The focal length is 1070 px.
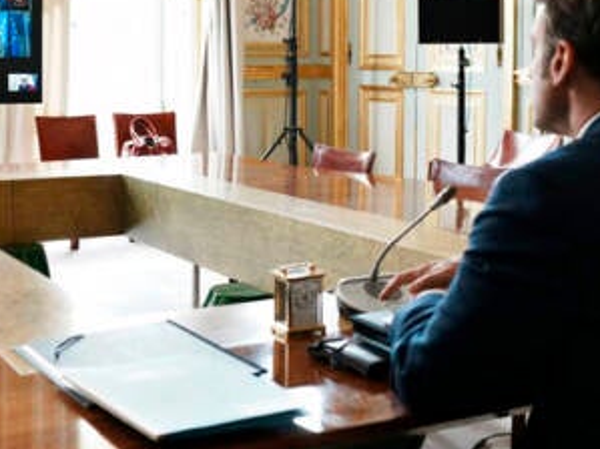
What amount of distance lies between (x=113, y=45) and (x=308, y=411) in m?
5.58

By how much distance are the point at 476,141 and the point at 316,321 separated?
431cm

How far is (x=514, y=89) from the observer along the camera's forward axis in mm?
5441

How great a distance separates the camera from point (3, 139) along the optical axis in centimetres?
578

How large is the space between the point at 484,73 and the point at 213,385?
464 centimetres

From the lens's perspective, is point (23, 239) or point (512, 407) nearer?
point (512, 407)

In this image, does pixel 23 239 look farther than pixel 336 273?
Yes

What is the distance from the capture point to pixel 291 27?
22.2 ft

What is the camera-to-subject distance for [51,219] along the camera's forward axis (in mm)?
3370

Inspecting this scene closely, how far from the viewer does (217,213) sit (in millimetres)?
2908

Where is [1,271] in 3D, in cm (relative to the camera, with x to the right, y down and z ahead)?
(-55, 9, 195)

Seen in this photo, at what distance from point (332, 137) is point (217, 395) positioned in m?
5.70

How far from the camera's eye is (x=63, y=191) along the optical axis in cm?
338

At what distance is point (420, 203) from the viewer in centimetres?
283

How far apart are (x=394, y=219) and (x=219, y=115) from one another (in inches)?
162

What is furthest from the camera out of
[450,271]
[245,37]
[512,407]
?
[245,37]

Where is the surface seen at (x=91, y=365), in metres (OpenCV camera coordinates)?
(-0.26, 0.17, 1.32)

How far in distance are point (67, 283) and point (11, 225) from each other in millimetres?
1623

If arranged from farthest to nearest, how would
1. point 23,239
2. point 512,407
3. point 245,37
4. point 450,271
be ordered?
point 245,37, point 23,239, point 450,271, point 512,407

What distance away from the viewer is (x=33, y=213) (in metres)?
3.33

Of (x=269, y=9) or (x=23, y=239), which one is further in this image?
(x=269, y=9)

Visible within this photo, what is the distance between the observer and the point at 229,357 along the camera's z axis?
138 cm

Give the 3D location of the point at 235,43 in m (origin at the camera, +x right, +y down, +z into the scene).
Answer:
(-0.39, -1.11, 6.47)
